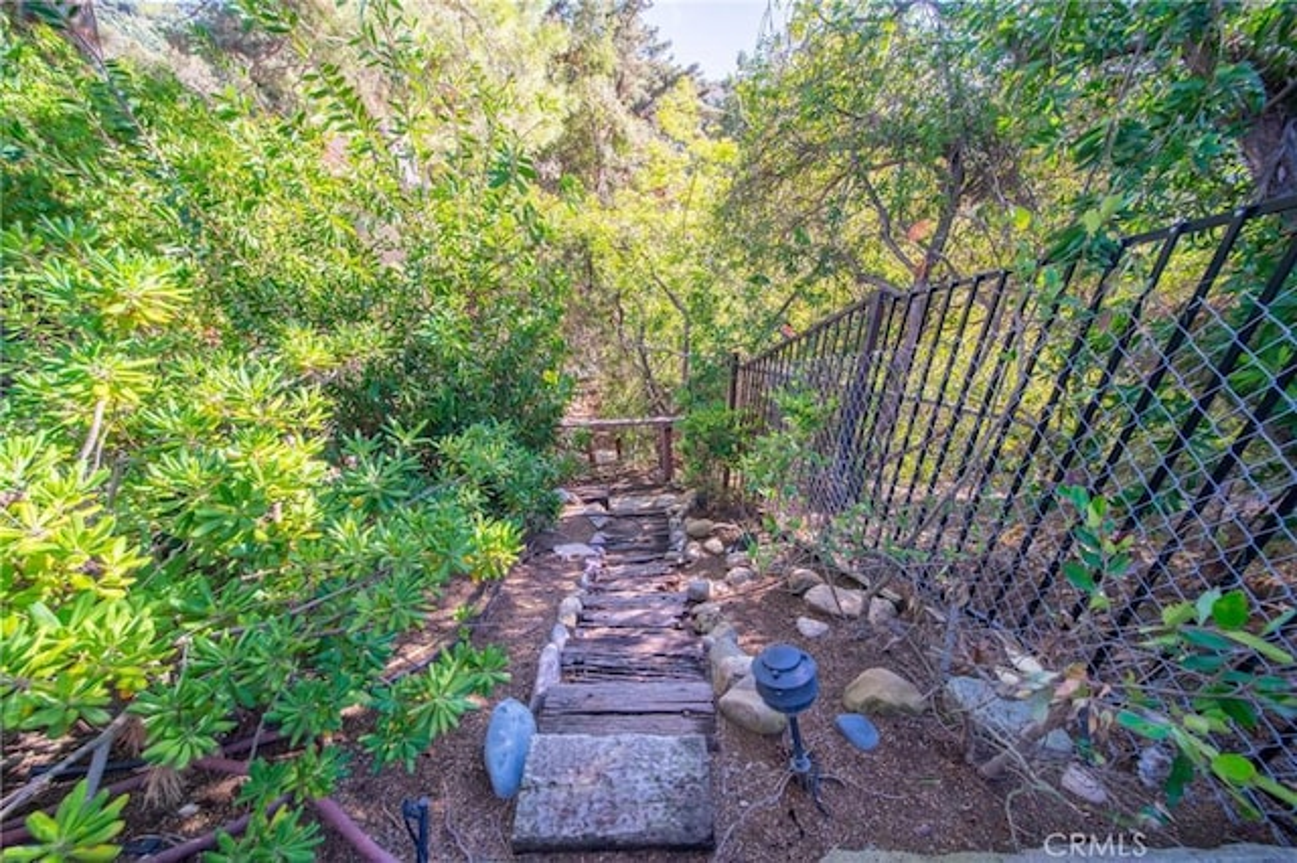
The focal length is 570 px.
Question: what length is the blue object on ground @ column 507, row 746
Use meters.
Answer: about 0.35 meters

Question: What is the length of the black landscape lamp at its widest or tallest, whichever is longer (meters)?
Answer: about 0.50 meters

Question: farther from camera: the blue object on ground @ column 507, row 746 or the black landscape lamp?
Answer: the blue object on ground

